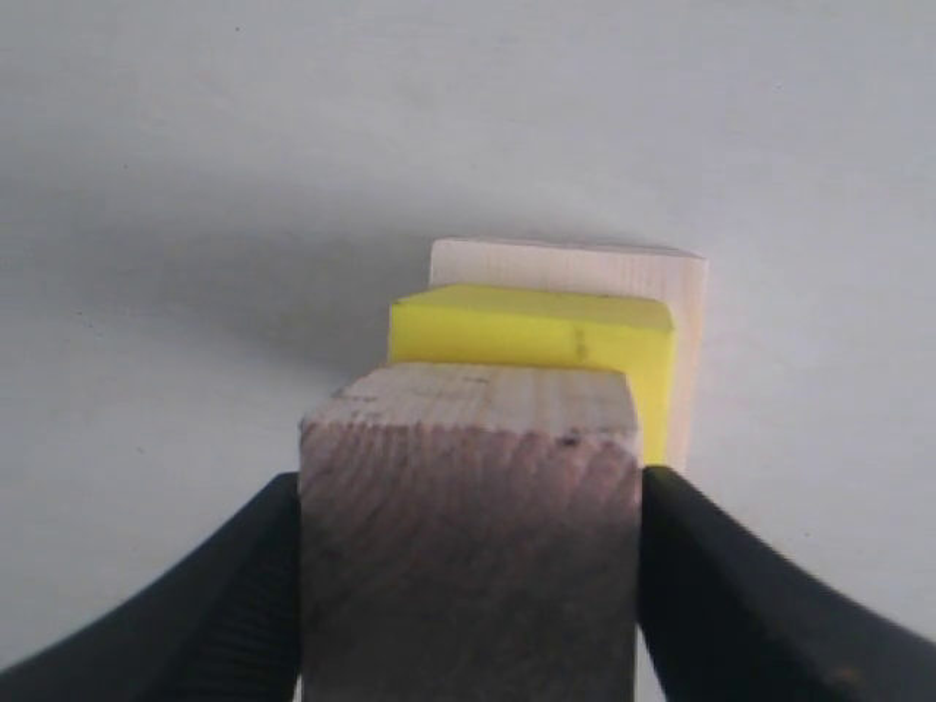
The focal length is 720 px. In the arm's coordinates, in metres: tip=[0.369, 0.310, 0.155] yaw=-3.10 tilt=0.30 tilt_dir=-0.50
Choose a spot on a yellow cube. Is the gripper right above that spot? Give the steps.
Yellow cube: at (483, 325)
Where the gripper would land: (474, 525)
Offset right in the image ≈ -0.008 m
Offset up in the image ≈ 0.025 m
Image right, in the arm's axes = (cos(yaw), sin(yaw)) = (cos(-3.10), sin(-3.10)) = (-0.999, -0.042)
Image up, in the arm's axes = (-sin(yaw), cos(yaw)) = (0.042, -0.999)
Move = offset right × image right + offset up × image up = -0.008 × (-0.999, -0.042) + 0.025 × (0.042, -0.999) = (0.009, -0.025) m
Goal = tip + move = (0.369, 0.310) + (0.009, -0.025) = (0.378, 0.285) m
Length of the move = √(0.009² + (-0.025)²) = 0.027 m
Lined up (within 0.02 m)? 0.027 ≥ 0.02, so no
